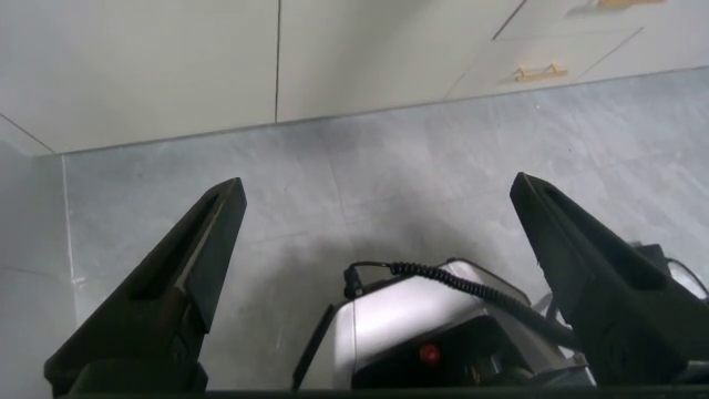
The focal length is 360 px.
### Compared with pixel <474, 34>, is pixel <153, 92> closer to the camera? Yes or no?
yes

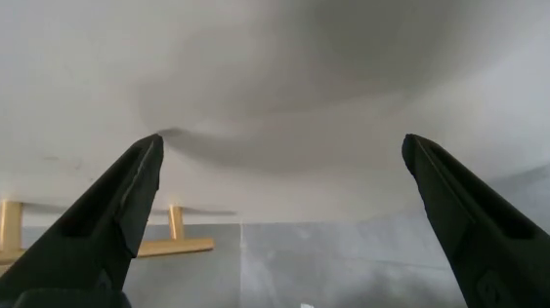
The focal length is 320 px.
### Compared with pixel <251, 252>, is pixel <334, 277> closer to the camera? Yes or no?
yes

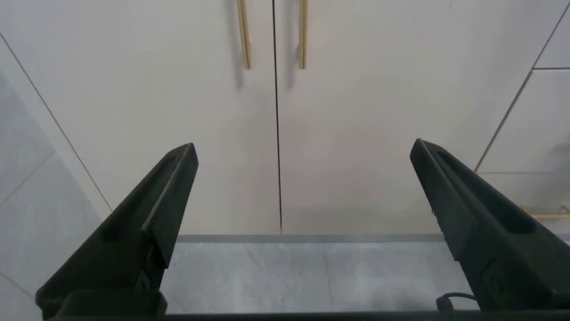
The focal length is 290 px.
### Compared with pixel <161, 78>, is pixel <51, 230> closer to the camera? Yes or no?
no

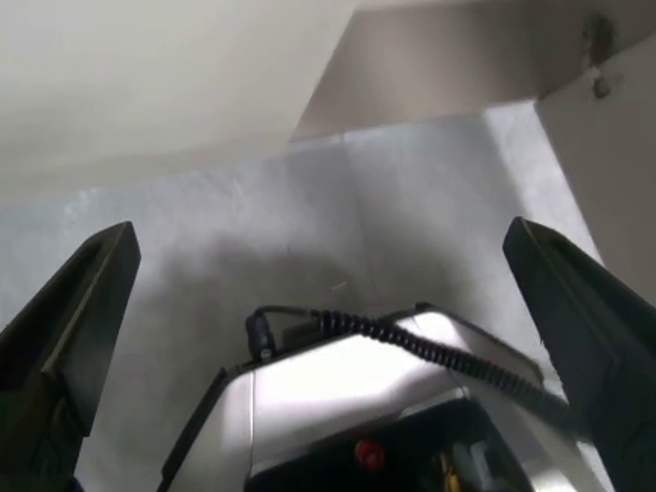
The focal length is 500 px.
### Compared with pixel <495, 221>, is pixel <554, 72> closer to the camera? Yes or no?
yes

